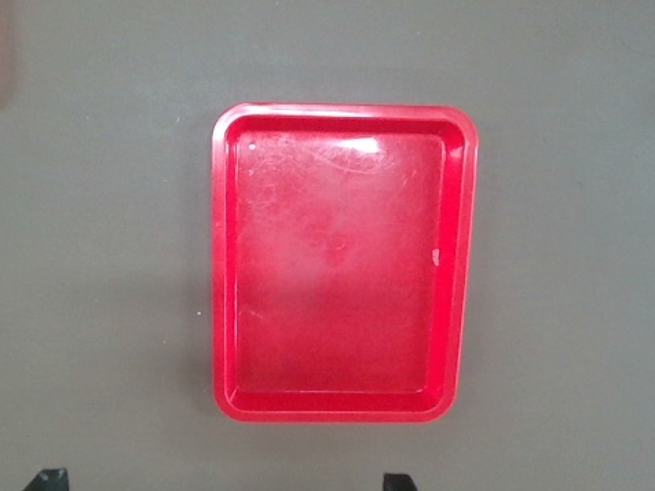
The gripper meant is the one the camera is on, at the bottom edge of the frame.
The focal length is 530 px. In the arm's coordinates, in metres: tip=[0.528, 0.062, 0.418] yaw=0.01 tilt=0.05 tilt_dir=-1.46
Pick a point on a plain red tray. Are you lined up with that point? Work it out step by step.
Plain red tray: pixel (343, 202)
Where the gripper would land: (250, 282)
Offset right in the picture ≈ 0.100 m
Offset up in the picture ≈ 0.084 m
Picture right, in the arm's axes = (cos(yaw), sin(yaw)) = (cos(0.01), sin(0.01)) = (1.000, 0.010)
Picture up, in the arm's axes = (-sin(yaw), cos(yaw)) = (-0.010, 1.000)
Move = offset right × picture right + offset up × picture up = 0.100 × (1.000, 0.010) + 0.084 × (-0.010, 1.000) = (0.099, 0.085) m
New position = tip + move = (0.528, 0.062) + (0.099, 0.085) = (0.627, 0.147) m
Distance to move = √(0.099² + 0.085²) = 0.130 m
Lined up (within 0.02 m)? 0.130 ≥ 0.02, so no
